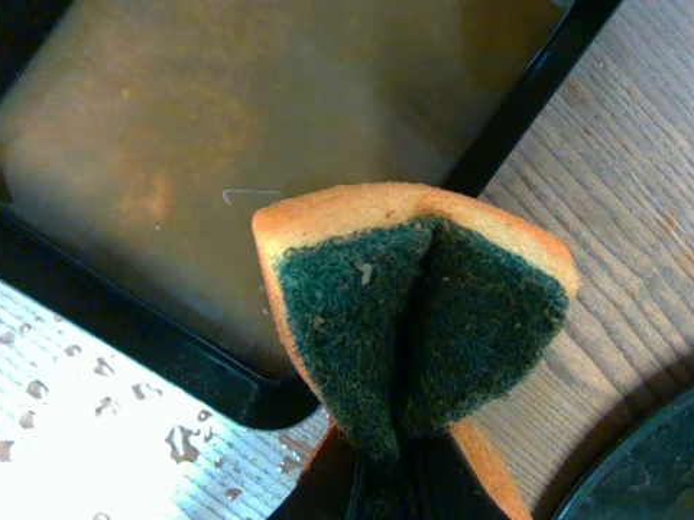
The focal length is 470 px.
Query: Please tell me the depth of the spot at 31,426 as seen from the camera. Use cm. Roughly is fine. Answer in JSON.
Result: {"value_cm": 23}
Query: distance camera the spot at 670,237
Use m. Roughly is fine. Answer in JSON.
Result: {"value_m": 0.24}
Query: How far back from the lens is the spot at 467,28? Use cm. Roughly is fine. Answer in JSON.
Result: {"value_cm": 21}
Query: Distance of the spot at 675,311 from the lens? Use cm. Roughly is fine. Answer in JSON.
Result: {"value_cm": 25}
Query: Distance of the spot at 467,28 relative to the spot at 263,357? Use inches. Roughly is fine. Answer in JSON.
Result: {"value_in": 7}
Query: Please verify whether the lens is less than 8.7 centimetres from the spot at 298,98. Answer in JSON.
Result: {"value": false}
